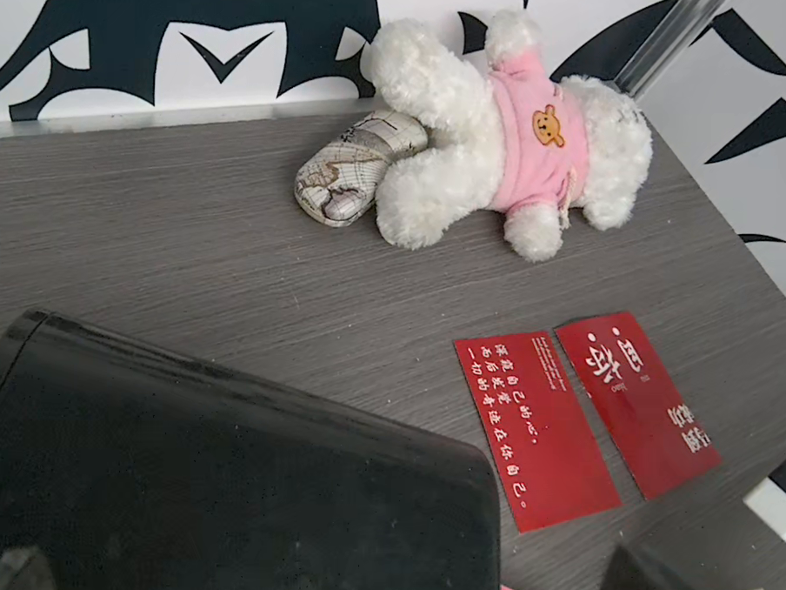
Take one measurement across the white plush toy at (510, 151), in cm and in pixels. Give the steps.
Real size ≈ 21.9 cm
Edge pixels: (498, 14), (520, 254)
Apparent size = sqrt((520 - 498)^2 + (254 - 14)^2) = 241 px
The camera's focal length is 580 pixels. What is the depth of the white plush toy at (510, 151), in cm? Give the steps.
Distance from the camera = focal length * real size / apparent size = 580 * 21.9 / 241 = 52.7 cm
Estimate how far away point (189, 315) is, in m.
0.44
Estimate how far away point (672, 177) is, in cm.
72.1
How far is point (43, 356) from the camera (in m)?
0.21
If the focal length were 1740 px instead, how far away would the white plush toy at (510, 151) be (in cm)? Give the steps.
Distance from the camera = focal length * real size / apparent size = 1740 * 21.9 / 241 = 158.1 cm
